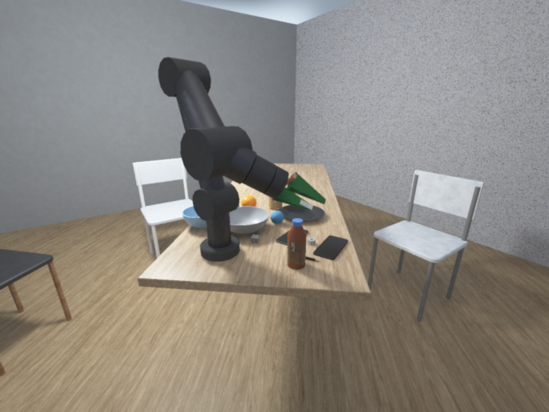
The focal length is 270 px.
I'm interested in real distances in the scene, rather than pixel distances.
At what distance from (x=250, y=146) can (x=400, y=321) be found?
165.2 cm

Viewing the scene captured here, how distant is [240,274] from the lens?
0.77 metres

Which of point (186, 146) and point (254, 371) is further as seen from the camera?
point (254, 371)

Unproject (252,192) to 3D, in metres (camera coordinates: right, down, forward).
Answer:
(-0.128, -0.077, 1.530)

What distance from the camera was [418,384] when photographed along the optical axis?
130.0 cm

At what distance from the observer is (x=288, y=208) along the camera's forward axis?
49.14 inches

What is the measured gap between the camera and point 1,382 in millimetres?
1313

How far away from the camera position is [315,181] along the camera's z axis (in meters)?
1.76

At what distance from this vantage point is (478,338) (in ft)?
5.11

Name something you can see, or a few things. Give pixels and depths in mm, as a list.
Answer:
- bowl (248,218): 1123 mm
- ball (276,217): 1077 mm
- bottle (296,245): 767 mm
- plate (302,213): 1215 mm

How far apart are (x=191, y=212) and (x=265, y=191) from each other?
661 millimetres

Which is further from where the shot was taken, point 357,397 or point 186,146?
point 357,397

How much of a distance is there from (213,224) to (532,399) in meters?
1.67

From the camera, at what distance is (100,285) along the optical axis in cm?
203.0

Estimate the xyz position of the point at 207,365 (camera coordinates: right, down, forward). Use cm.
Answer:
(-35.2, 83.8, 139.7)

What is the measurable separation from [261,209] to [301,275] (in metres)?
0.41

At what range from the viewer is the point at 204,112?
57.1 centimetres

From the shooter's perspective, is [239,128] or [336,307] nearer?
[239,128]
